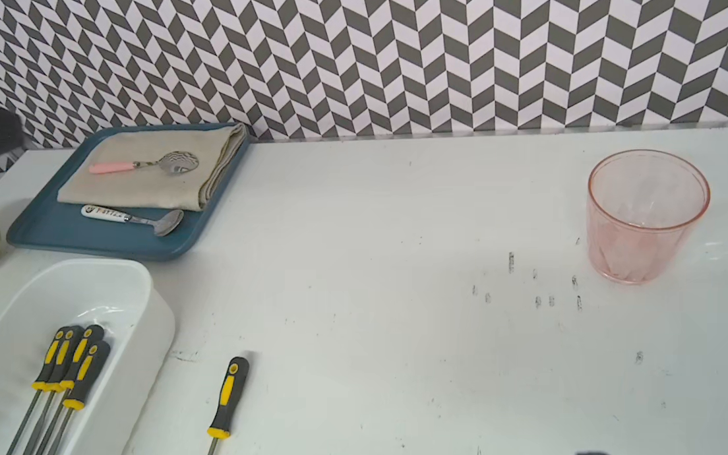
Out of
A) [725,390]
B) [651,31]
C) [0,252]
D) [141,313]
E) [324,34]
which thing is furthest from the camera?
[0,252]

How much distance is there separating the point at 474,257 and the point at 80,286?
0.405 metres

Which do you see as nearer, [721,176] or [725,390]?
[725,390]

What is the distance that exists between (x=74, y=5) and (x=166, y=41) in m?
0.122

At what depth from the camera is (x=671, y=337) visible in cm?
34.7

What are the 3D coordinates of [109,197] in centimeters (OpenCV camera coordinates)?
(-33.4, -3.6, 55.2)

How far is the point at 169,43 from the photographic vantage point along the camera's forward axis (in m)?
0.535

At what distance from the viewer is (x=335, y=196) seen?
503 millimetres

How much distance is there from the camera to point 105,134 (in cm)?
65.8

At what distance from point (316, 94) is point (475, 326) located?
32.5cm

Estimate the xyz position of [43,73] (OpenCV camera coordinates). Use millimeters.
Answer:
(-477, -213, 615)

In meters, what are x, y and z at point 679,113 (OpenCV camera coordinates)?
(0.316, -0.109, 0.472)

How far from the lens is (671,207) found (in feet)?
1.154

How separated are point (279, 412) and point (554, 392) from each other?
21.1 cm

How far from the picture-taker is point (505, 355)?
0.361m

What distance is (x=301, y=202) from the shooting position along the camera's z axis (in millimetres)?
507

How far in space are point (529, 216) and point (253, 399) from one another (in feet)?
0.979

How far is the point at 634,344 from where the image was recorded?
0.349 meters

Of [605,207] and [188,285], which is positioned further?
[188,285]

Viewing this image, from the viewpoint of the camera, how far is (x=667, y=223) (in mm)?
357

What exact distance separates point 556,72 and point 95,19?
1.798 feet

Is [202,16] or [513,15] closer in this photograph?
[513,15]

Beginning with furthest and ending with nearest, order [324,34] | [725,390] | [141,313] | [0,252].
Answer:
[0,252]
[324,34]
[141,313]
[725,390]
